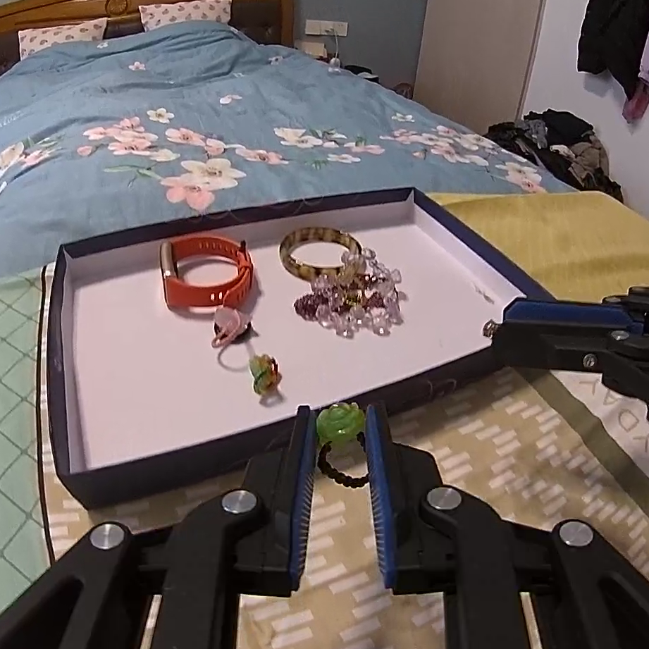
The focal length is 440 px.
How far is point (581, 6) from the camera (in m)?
1.316
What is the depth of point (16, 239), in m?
0.393
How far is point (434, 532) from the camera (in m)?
0.073
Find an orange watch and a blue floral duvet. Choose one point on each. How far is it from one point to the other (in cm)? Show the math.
Orange watch: at (182, 295), depth ≈ 25.3 cm
Blue floral duvet: at (178, 120), depth ≈ 79.7 cm
Offset in the image plane ≈ 44.4 cm
Depth offset = 79.7 - 25.3 = 54.4 cm
Straight-line distance = sqrt(offset in the image plane^2 + depth offset^2) = sqrt(44.4^2 + 54.4^2) = 70.2 cm
